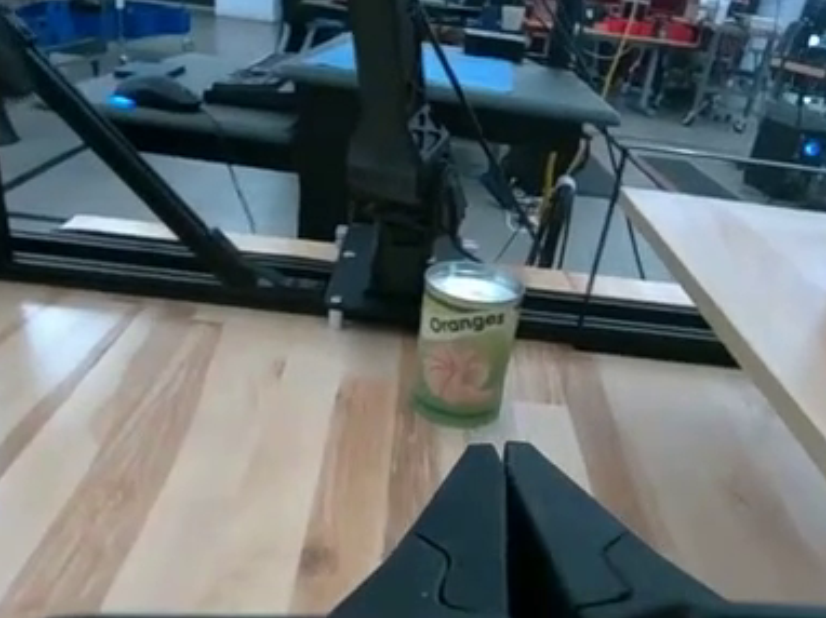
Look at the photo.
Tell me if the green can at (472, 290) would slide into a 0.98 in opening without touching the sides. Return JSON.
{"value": false}
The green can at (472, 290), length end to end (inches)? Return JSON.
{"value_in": 4.4}
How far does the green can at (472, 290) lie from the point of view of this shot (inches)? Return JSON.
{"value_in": 18.2}
